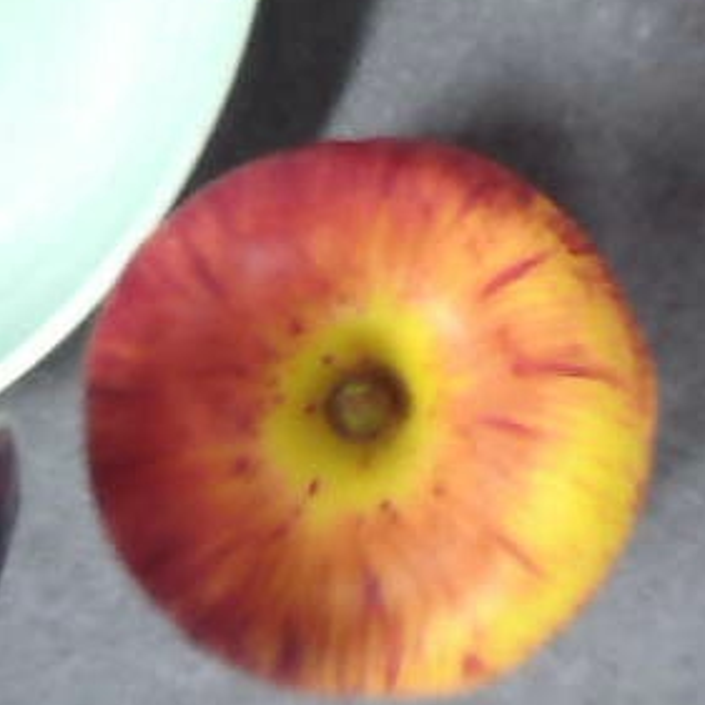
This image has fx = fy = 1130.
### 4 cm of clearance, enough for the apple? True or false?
False

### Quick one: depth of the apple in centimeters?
Around 12.7 cm

